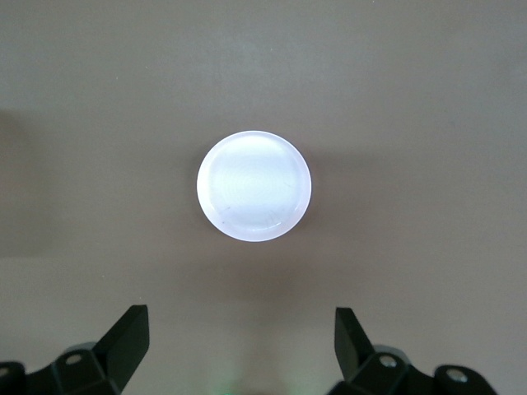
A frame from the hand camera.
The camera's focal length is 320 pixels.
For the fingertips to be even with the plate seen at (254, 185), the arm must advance 37cm.
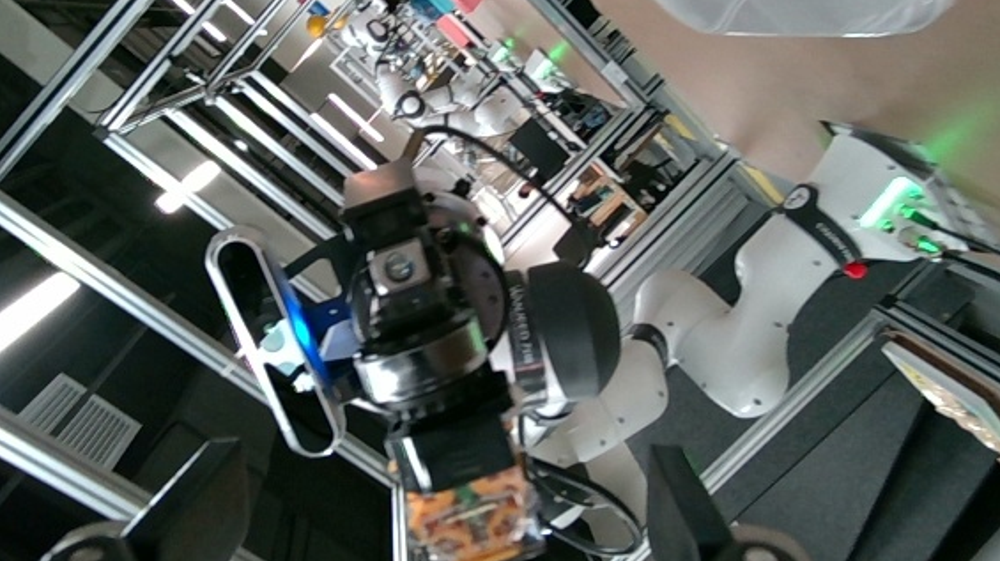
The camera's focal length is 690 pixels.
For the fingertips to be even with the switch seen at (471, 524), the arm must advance 18cm.
